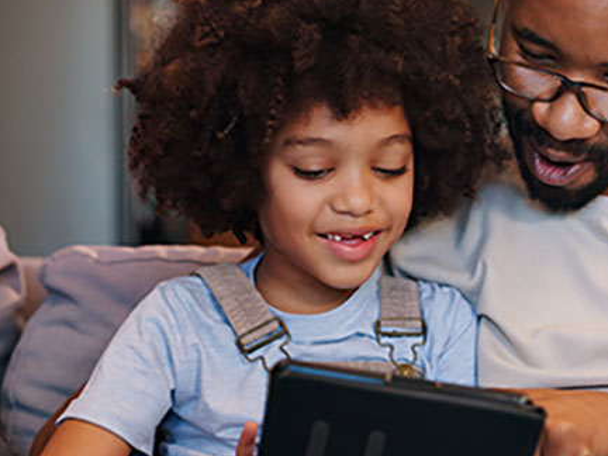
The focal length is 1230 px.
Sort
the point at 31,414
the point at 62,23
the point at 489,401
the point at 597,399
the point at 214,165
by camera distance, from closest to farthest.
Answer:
the point at 489,401 < the point at 597,399 < the point at 214,165 < the point at 31,414 < the point at 62,23

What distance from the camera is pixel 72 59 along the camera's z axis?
175 inches

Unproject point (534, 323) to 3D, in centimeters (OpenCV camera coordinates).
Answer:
(24, 10, 129)

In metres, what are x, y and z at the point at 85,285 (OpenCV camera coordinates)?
(-0.28, 0.07, 1.64)

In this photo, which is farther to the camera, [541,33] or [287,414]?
[541,33]

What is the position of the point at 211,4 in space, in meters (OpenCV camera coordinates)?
(-0.10, -0.23, 1.28)

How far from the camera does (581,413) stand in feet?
3.40

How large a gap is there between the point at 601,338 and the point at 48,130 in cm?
348

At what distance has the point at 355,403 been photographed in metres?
0.89

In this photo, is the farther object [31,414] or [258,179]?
[31,414]

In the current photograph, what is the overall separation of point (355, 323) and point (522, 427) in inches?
17.0

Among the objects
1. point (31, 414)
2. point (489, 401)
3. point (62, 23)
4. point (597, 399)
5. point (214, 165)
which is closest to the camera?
point (489, 401)

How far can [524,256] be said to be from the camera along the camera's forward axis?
52.4 inches

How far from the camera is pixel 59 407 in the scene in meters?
1.54

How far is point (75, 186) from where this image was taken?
14.8 ft

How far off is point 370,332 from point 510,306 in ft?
0.50

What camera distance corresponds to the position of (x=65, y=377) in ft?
5.16

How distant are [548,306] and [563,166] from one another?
0.15m

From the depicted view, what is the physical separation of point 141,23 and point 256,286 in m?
3.41

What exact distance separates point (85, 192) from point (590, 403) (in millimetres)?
3595

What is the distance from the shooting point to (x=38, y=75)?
4457mm

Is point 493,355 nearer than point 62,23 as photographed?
Yes

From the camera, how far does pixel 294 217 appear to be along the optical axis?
1.21 m
